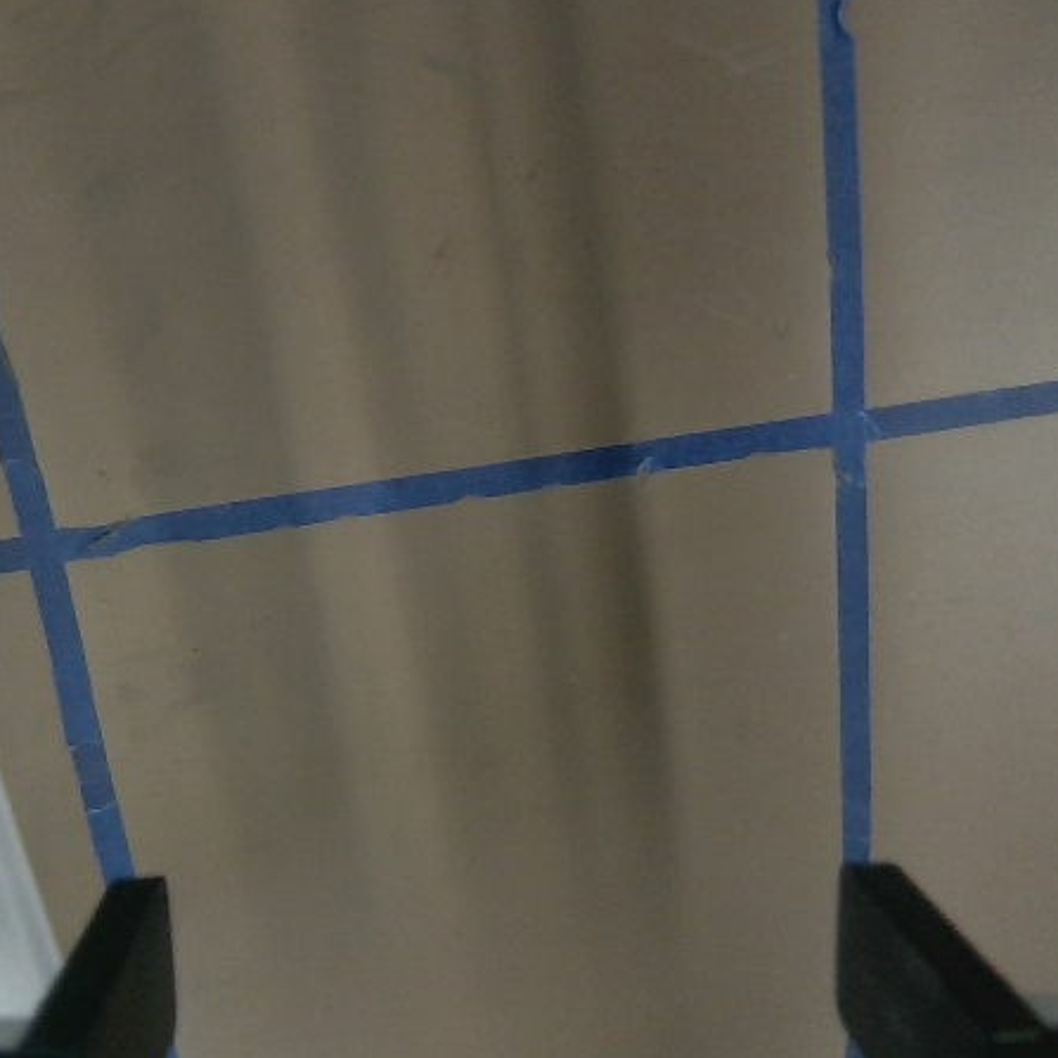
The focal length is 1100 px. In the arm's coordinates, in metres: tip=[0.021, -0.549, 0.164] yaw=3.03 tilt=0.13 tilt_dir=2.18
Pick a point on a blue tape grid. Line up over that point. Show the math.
Blue tape grid: at (434, 484)
Going straight down, the gripper lands at: (406, 574)
Gap right in the picture ≈ 0.009 m
Gap up in the picture ≈ 0.027 m
Picture right, in the arm's axes = (cos(yaw), sin(yaw)) = (cos(3.03), sin(3.03)) = (-0.994, 0.111)
Picture up, in the arm's axes = (-sin(yaw), cos(yaw)) = (-0.111, -0.994)
Move = gap right · picture right + gap up · picture up = 0.009 · (-0.994, 0.111) + 0.027 · (-0.111, -0.994) = (-0.012, -0.026) m
Target = tip + move = (0.021, -0.549) + (-0.012, -0.026) = (0.009, -0.575) m
Length of the move = √((-0.012)² + (-0.026)²) = 0.029 m
Lined up already (within 0.02 m)? 0.029 ≥ 0.02, so no
